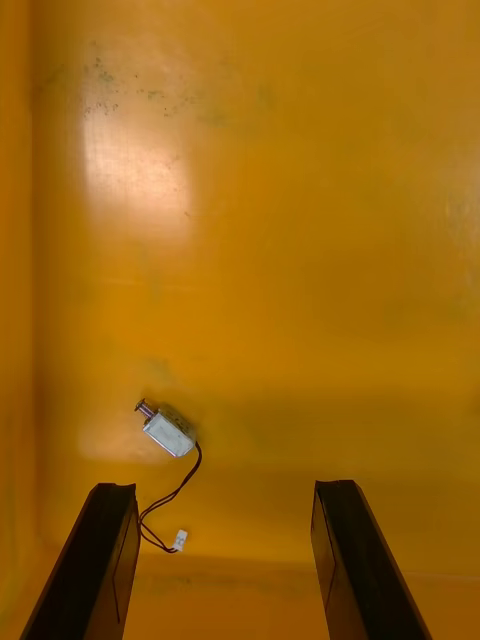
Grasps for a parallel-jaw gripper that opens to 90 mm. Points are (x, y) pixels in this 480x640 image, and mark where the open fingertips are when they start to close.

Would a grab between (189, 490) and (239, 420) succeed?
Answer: No

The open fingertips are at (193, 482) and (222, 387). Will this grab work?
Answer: No

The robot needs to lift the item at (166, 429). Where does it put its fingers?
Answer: [[140, 448], [189, 395]]

